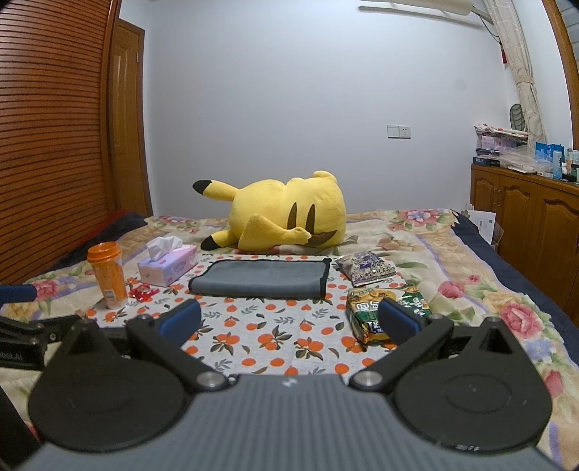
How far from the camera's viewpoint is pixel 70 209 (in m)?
0.769

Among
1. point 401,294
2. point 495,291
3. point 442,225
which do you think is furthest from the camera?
point 442,225

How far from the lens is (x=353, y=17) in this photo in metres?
1.446

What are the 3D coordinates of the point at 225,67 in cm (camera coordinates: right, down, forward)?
(-49.3, -128.8, 168.9)

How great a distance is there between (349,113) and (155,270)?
5.351 feet

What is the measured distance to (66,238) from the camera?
0.747 metres

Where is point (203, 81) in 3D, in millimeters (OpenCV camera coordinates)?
(-678, -1212, 1741)

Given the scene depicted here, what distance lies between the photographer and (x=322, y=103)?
170.1 centimetres

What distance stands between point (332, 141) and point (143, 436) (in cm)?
191.1

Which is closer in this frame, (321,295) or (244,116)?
(321,295)

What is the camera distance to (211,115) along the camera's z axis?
1.820 meters

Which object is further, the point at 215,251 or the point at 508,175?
the point at 508,175

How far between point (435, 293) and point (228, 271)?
1.641ft

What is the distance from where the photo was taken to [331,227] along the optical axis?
32.39 inches

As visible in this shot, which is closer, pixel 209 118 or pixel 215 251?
pixel 215 251

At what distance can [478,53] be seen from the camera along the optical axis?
52.48 inches

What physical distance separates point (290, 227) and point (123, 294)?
1.732 ft

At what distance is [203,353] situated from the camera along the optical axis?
1.249ft

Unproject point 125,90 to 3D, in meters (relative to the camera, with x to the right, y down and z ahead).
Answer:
(-1.301, -1.163, 1.571)

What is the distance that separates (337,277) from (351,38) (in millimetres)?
1801

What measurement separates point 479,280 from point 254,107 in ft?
5.800

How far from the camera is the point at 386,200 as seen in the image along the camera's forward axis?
1.847m

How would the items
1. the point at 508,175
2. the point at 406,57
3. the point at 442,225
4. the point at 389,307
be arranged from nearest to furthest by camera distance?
the point at 389,307 → the point at 442,225 → the point at 508,175 → the point at 406,57
